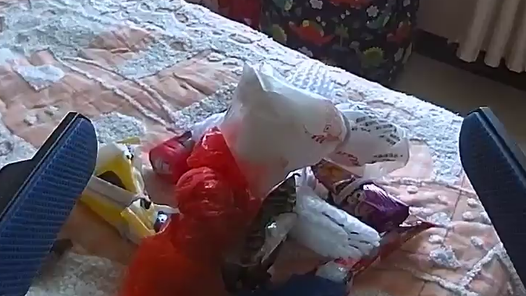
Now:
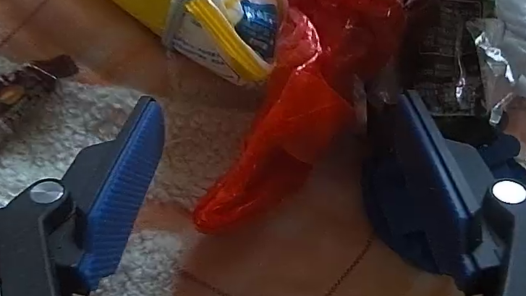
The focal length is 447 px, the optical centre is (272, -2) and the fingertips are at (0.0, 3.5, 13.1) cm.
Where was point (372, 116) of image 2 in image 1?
[223, 271]
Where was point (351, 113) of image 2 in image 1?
[197, 266]
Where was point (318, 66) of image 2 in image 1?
[168, 240]
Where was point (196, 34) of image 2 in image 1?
[133, 229]
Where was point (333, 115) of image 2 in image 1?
[182, 266]
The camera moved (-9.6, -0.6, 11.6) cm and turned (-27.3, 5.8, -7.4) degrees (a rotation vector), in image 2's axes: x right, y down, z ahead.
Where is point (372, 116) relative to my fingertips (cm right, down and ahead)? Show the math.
Match in image 1: (223, 271)
Lens distortion: too large to triangulate
Estimated depth ≈ 14.2 cm
Right of the camera ≈ 3.3 cm
Down from the camera ≈ 3.9 cm
From the fingertips = (right, down, depth) − fingertips = (3.3, 3.9, 14.2) − (0.0, 3.5, 13.1) = (3.3, 0.4, 1.1) cm
If I closed now, would that point be between the fingertips? maybe
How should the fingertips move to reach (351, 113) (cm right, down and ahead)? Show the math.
Match in image 1: (197, 266)
Lens distortion: too large to triangulate
Estimated depth ≈ 11.6 cm
Right of the camera = (x − centre x) × depth / focal length = (351 − 272) × 11.6 / 447 = 2.1 cm
Down from the camera = (y − centre y) × depth / focal length = (113 − (-2)) × 11.6 / 447 = 3.0 cm
From the fingertips = (right, down, depth) − fingertips = (2.1, 3.0, 11.6) − (0.0, 3.5, 13.1) = (2.1, -0.5, -1.5) cm
If I closed now, would that point be between the fingertips? maybe
